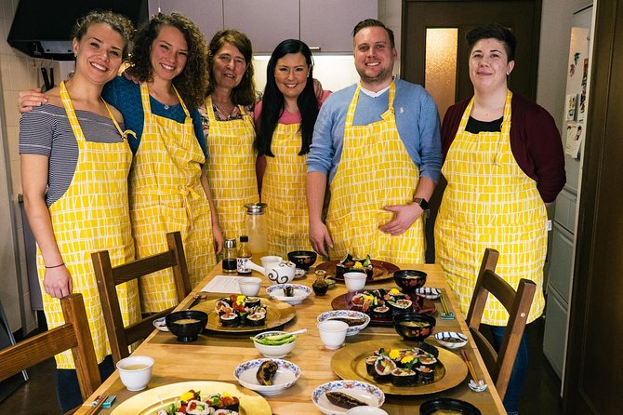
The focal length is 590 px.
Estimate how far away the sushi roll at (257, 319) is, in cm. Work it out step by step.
Edge pixels: (245, 318), (265, 318)
Real size ~ 5.2 cm
Apparent size = 265 - 245 = 20 px
Depth = focal length * real size / apparent size = 590 * 5.2 / 20 = 153.4 cm
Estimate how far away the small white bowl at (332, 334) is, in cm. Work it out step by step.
Edge pixels: (317, 326), (348, 326)
Real size ~ 7.3 cm
Apparent size = 348 - 317 = 31 px
Depth = focal length * real size / apparent size = 590 * 7.3 / 31 = 138.9 cm
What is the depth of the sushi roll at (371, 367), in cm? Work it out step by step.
Edge pixels: (373, 355), (371, 376)
Real size ~ 4.2 cm
Apparent size = sqrt((373 - 371)**2 + (376 - 355)**2) = 21 px
Depth = focal length * real size / apparent size = 590 * 4.2 / 21 = 118.0 cm
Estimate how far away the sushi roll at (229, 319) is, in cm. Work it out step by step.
Edge pixels: (219, 319), (239, 319)
Real size ~ 5.3 cm
Apparent size = 239 - 219 = 20 px
Depth = focal length * real size / apparent size = 590 * 5.3 / 20 = 156.3 cm
